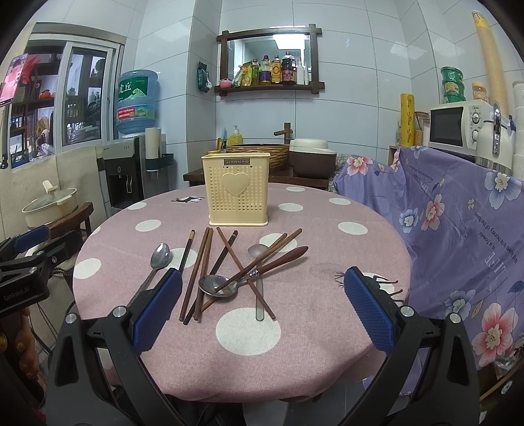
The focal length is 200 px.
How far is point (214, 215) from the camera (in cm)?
44.3
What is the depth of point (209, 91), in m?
1.212
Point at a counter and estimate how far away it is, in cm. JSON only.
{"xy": [294, 353], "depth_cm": 16.3}
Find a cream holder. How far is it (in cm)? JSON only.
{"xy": [236, 193], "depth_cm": 42.1}
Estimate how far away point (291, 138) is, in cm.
133.2
